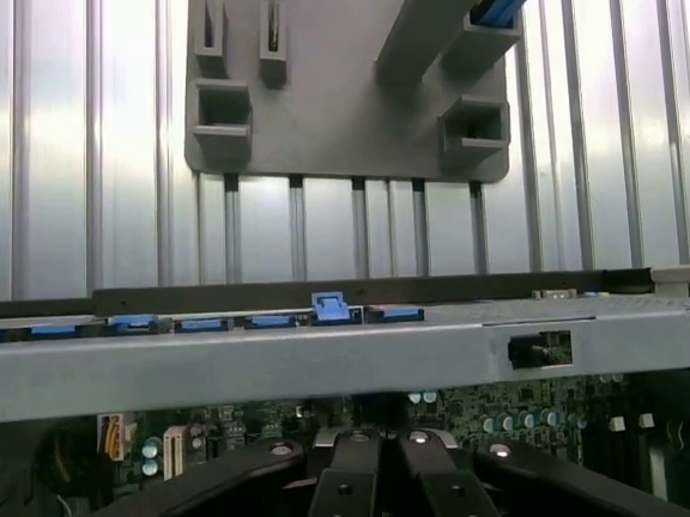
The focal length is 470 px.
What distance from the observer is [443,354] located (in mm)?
128

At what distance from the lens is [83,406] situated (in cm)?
11.5

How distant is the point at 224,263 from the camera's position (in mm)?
291

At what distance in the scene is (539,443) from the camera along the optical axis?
0.934 ft

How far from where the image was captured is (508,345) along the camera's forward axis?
13.2 cm

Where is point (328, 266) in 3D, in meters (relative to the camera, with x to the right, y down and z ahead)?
(-0.010, 0.005, 0.298)

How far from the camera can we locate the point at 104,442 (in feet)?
0.745

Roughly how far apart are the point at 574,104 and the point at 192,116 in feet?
0.854

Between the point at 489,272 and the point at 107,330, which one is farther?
the point at 489,272

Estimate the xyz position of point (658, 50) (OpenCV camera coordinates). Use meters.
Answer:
(0.236, -0.156, 0.343)

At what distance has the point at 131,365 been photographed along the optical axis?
0.385ft

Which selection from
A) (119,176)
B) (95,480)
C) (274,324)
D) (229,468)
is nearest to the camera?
(229,468)

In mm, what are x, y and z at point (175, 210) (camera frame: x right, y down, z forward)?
(-103, -30, 290)

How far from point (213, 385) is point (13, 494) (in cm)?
12.1

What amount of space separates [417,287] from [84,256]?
199mm

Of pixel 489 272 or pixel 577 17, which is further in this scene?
pixel 577 17

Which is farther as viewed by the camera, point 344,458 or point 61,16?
point 61,16

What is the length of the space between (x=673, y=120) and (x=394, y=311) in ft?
1.050

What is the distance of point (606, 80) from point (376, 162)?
0.187m

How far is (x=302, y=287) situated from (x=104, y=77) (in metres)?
0.178

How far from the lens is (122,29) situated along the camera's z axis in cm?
29.3

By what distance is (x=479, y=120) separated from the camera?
0.948ft

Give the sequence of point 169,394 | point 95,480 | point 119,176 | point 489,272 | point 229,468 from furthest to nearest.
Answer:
point 489,272 → point 119,176 → point 95,480 → point 169,394 → point 229,468
